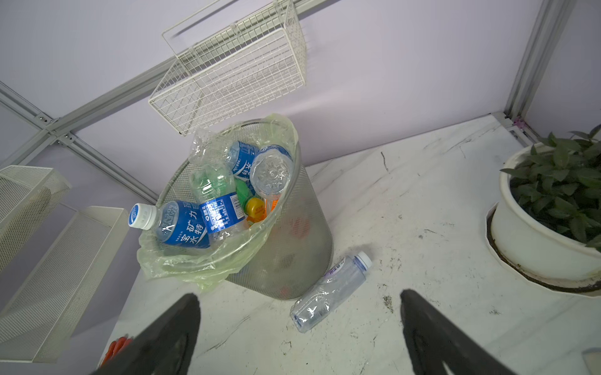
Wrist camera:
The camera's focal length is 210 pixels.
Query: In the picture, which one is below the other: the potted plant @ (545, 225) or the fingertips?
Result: the fingertips
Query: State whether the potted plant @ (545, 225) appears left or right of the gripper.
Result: right
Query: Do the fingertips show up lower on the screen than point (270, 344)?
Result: no
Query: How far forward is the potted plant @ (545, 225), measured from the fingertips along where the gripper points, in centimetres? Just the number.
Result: 15.2
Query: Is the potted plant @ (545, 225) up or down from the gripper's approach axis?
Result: down
